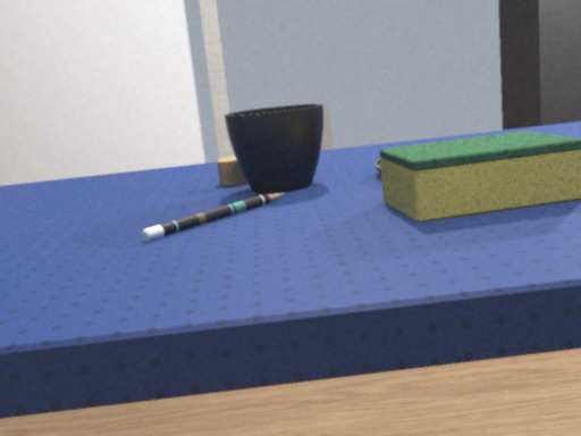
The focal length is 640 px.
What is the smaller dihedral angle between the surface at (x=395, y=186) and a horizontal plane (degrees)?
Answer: 90
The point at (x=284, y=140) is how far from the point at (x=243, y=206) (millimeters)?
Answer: 69
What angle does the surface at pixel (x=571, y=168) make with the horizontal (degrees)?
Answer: 90
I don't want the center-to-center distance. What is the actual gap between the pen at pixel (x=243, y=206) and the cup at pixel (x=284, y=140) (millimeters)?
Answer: 22
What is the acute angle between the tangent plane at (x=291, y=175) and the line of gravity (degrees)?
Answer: 20
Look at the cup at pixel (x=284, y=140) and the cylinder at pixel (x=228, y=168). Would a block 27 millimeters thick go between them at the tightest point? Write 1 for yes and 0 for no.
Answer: 0
